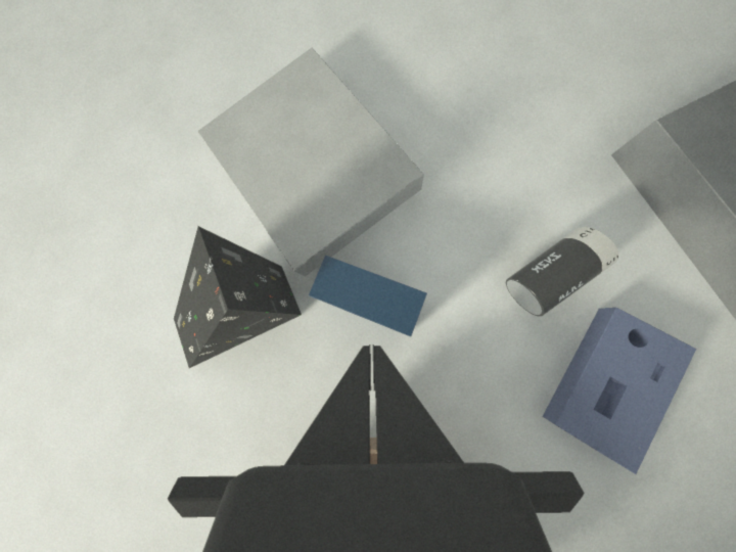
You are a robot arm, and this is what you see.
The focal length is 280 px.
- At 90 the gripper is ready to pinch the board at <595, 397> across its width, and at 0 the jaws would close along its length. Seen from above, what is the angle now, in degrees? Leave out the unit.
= 57
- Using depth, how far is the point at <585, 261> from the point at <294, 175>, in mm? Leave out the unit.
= 211
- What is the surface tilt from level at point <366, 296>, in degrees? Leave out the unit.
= 0
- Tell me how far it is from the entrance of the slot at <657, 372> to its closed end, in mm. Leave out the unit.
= 3
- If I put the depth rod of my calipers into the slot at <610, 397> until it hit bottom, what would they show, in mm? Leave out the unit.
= 9
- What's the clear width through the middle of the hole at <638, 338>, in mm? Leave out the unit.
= 12
